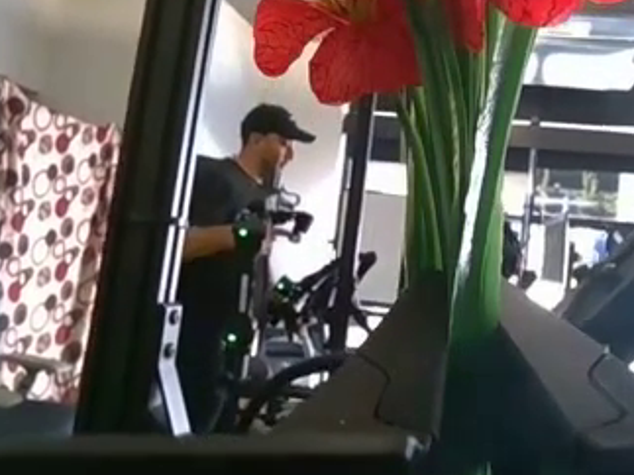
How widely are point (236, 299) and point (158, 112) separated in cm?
130.4

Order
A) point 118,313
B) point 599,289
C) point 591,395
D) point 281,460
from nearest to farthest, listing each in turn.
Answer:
1. point 281,460
2. point 591,395
3. point 599,289
4. point 118,313

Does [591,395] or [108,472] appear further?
[591,395]

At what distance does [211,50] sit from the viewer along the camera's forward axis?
0.407 metres

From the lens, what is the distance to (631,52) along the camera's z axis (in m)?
3.755

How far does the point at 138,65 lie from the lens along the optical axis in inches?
15.65

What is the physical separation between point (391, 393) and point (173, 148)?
0.346 m

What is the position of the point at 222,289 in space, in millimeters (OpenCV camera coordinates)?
(-234, 131, 1708)

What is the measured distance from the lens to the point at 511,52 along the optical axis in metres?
0.090

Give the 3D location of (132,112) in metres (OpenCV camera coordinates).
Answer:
(-0.108, -0.075, 0.396)

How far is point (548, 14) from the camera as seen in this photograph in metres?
0.084

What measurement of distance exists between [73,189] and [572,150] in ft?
10.952

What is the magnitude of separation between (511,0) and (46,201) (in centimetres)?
331.6

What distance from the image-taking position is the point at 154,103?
1.290 ft

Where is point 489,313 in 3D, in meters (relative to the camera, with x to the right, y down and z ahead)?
(0.024, 0.011, 0.088)

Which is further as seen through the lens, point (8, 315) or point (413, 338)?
point (8, 315)

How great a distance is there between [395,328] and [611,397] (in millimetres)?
28

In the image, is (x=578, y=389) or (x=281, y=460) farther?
(x=578, y=389)

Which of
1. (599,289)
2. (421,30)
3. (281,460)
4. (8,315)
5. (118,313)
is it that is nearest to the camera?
(281,460)

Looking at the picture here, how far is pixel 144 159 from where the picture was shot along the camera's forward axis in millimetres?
393

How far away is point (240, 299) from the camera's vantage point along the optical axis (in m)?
1.670

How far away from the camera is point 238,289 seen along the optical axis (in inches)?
66.12

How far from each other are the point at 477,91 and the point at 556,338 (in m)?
0.039
